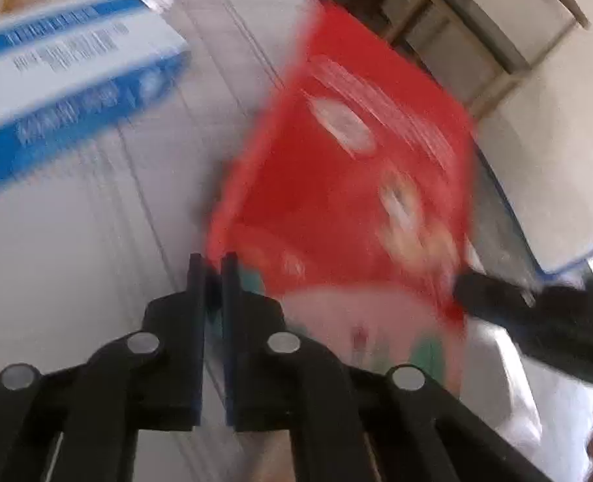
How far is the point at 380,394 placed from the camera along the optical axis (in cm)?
7.9

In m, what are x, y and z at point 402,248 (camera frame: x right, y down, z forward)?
(0.048, 0.005, 0.180)

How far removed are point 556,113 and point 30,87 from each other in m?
1.559

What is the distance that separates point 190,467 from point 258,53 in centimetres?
20.3

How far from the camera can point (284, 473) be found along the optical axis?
11.9cm

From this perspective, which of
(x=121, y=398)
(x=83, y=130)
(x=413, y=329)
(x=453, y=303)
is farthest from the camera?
(x=453, y=303)

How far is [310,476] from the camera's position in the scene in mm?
53

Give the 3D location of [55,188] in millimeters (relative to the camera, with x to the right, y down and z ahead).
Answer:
(-81, -16, 117)

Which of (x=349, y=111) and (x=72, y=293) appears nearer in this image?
(x=72, y=293)

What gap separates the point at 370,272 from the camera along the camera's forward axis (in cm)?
16.4

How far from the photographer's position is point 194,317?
0.301 feet

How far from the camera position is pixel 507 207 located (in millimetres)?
1416

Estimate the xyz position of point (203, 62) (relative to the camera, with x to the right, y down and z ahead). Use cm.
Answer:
(-4.5, -8.9, 18.2)

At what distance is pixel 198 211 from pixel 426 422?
0.109m

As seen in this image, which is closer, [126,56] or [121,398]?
[121,398]

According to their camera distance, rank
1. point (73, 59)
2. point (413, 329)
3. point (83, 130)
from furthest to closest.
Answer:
point (413, 329) → point (83, 130) → point (73, 59)

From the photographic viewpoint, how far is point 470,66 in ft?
4.564

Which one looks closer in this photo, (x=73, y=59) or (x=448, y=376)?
(x=73, y=59)

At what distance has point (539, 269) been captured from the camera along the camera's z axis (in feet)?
4.475

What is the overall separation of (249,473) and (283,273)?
0.233 feet

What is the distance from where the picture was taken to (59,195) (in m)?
0.117

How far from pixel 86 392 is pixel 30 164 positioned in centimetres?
9.0

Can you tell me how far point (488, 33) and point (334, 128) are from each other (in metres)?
1.086
